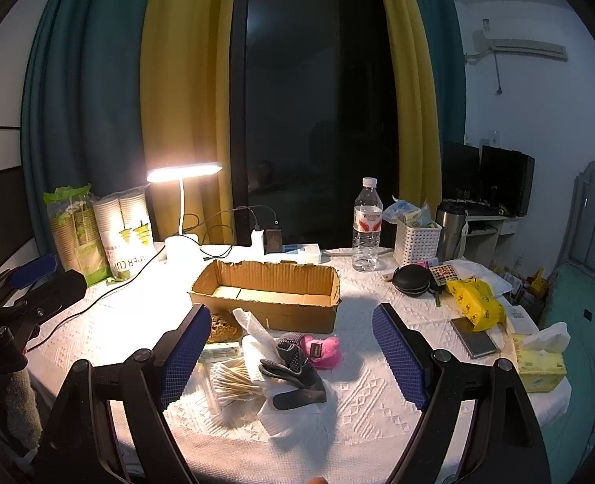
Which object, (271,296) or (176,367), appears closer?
(176,367)

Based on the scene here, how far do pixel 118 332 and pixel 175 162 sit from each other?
50.7 cm

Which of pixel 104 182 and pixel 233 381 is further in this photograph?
pixel 104 182

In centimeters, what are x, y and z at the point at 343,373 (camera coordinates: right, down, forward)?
(6.8, 19.2, 31.1)

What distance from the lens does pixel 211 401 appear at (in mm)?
252

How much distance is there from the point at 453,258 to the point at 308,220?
67.9 centimetres

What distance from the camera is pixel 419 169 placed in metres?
0.986

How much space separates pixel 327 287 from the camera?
49.0 centimetres

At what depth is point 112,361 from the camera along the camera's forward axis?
280mm

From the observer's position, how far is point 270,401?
0.236 metres

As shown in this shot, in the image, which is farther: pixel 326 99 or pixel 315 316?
pixel 326 99

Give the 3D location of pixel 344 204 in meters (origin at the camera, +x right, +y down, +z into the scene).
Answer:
(0.225, -0.181, 1.132)

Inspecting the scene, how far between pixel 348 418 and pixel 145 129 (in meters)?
0.855

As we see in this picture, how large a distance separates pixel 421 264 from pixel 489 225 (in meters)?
1.224

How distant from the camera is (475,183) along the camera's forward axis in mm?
1420

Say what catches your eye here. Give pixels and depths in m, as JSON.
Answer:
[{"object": "cardboard box", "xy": [267, 293], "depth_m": 0.505}, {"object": "grey glove", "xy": [295, 365], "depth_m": 0.282}, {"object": "pink pouch", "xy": [323, 350], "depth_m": 0.321}]

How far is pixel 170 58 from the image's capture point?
481 millimetres

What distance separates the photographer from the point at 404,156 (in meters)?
0.976
